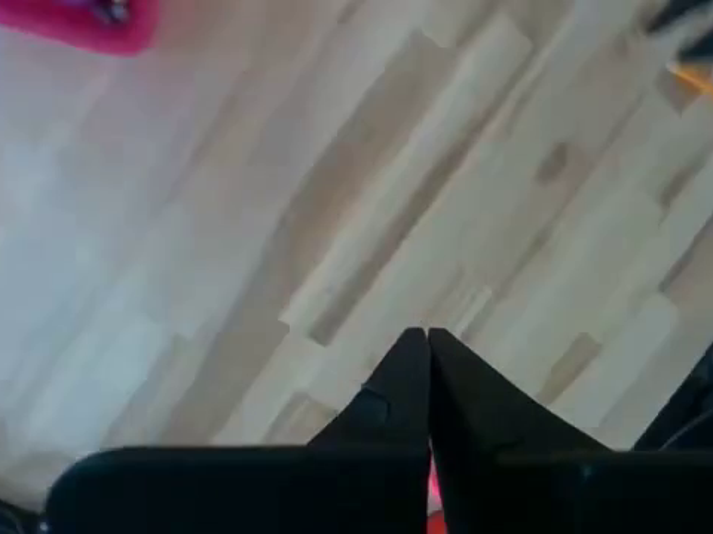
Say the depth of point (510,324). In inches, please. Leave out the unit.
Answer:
15.8
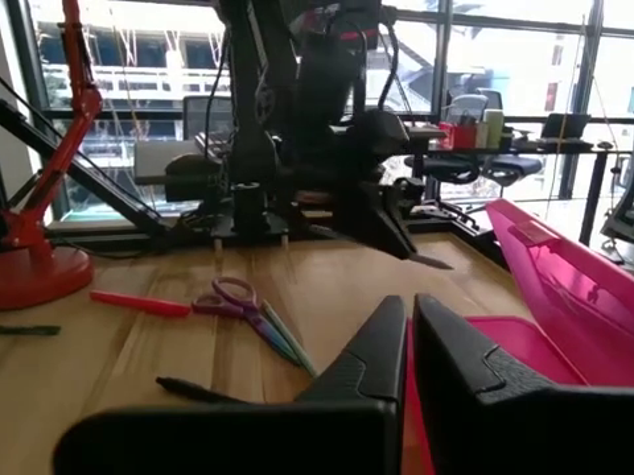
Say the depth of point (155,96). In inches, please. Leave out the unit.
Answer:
121.3
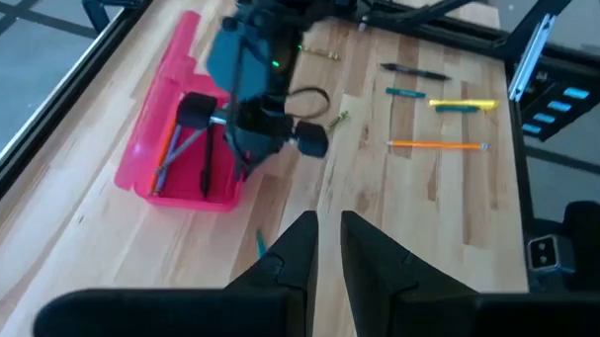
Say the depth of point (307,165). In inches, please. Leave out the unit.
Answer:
19.6
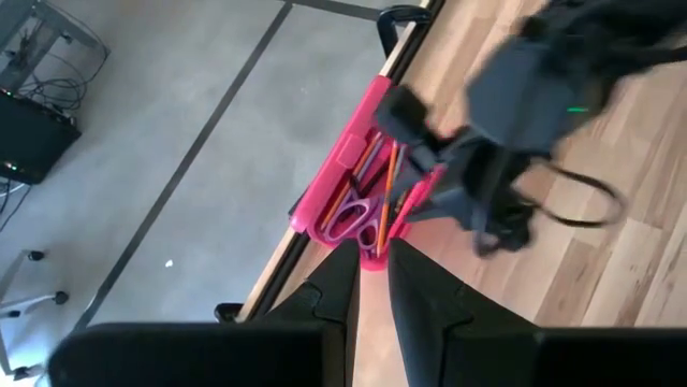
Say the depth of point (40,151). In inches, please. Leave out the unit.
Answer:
83.3
